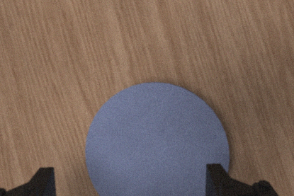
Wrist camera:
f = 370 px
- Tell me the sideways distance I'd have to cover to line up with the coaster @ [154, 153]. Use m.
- right: 0.016 metres
